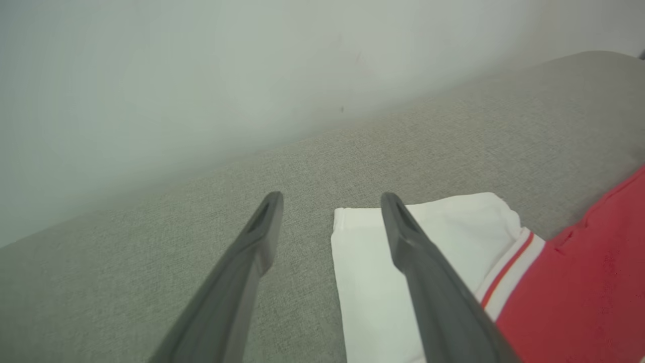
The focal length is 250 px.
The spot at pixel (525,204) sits 214 mm from the camera.
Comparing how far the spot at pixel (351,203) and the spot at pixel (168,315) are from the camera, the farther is the spot at pixel (351,203).
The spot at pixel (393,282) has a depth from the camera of 169 mm.
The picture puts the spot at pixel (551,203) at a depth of 214 mm.
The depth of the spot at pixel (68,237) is 207 mm.
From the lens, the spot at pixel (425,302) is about 68 mm away.
